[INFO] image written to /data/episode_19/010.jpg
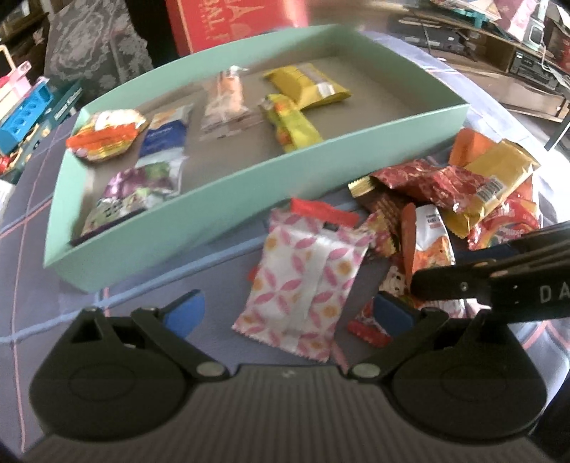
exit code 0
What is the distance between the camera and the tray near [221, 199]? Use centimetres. 16.1 centimeters
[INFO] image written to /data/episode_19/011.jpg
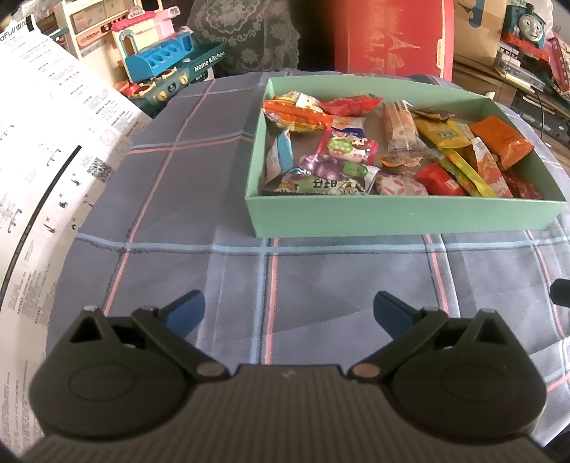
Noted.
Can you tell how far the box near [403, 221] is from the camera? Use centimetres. 22.2 centimeters
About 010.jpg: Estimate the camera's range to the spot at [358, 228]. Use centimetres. 18.6 centimeters
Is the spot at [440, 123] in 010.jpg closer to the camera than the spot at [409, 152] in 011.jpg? Yep
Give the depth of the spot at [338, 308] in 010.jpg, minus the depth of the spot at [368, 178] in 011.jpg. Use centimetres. -10.8 centimeters
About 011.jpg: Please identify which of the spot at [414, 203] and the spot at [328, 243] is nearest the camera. The spot at [414, 203]
